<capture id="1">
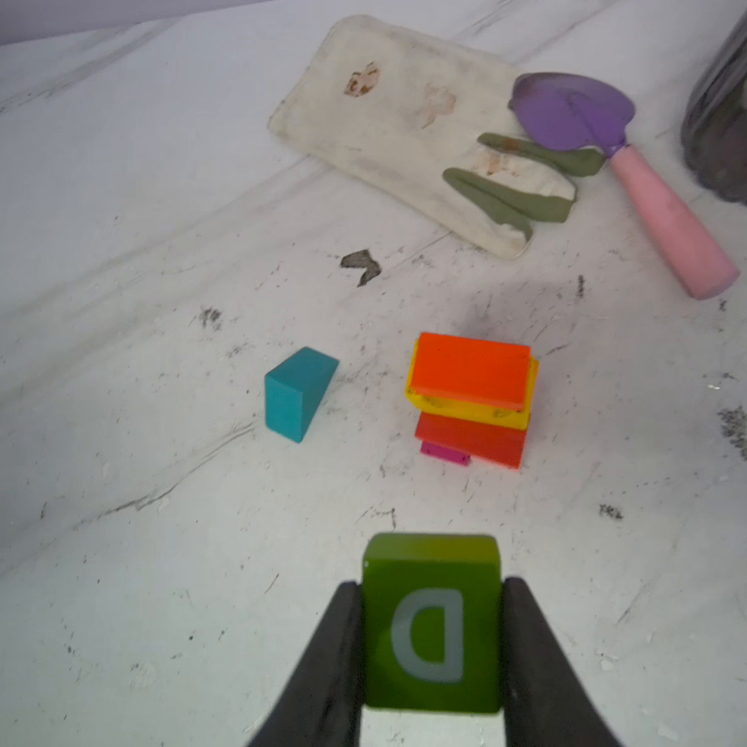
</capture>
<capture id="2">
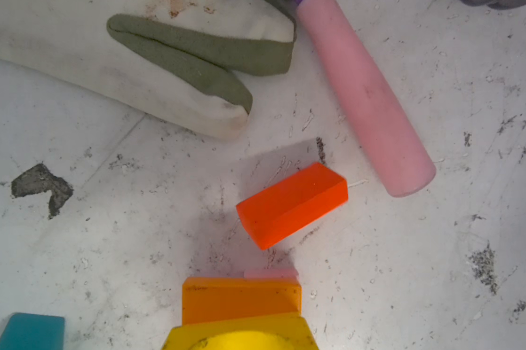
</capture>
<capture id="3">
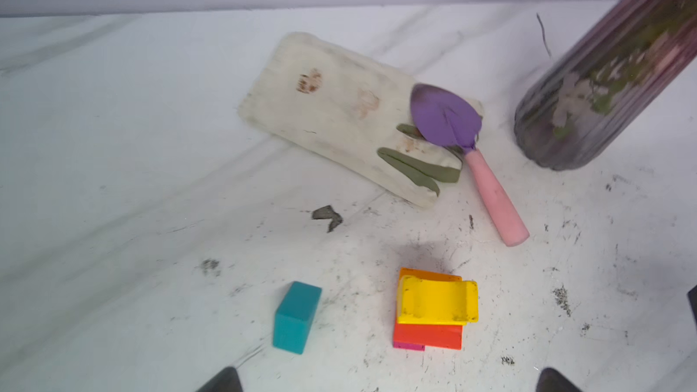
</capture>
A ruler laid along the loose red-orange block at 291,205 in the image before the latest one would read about 5.4 centimeters.
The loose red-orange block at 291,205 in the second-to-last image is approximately 2.7 centimeters in width.
